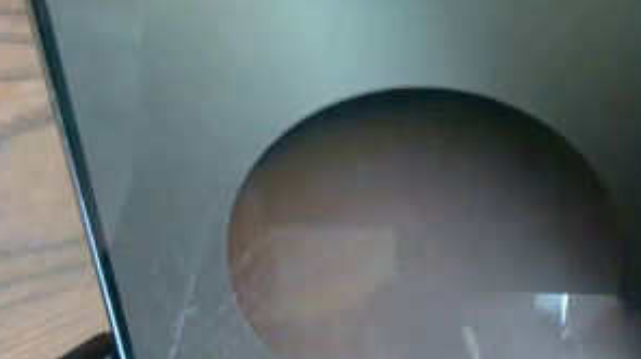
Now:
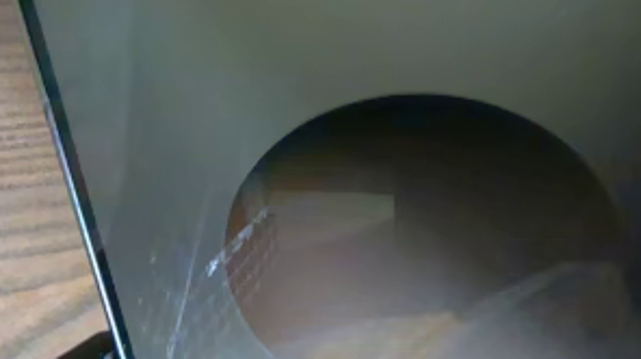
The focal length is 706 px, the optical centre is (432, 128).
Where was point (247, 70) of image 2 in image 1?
moved
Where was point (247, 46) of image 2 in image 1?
moved
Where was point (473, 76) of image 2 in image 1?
moved
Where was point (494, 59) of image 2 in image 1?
moved
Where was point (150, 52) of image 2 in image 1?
moved
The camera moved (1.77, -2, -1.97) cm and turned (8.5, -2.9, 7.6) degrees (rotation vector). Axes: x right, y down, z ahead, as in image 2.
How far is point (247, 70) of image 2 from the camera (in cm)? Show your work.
In image 1: it moved, so can't triangulate
Depth by eye ≈ 7.2 cm
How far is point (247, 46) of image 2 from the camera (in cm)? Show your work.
In image 1: it moved, so can't triangulate
Depth by eye ≈ 7.1 cm
